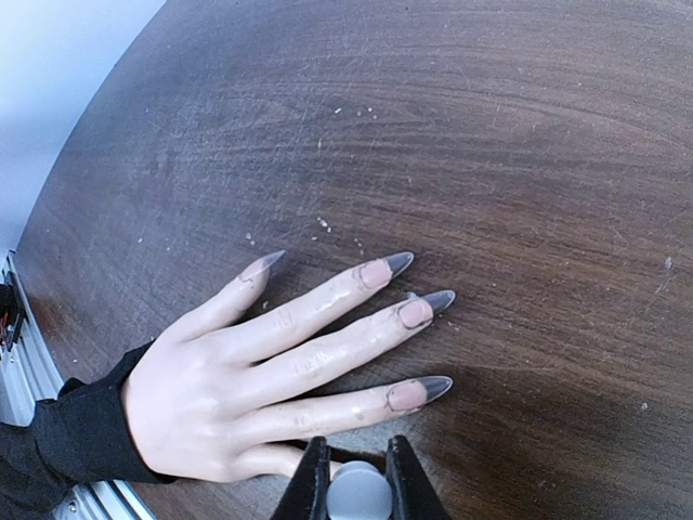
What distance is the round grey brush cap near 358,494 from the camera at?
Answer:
Around 0.065 m
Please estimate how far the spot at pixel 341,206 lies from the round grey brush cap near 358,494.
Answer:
Around 0.138 m
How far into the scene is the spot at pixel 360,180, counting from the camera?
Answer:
Around 0.182 m
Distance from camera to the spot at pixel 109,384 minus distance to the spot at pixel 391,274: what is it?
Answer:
Around 0.022 m
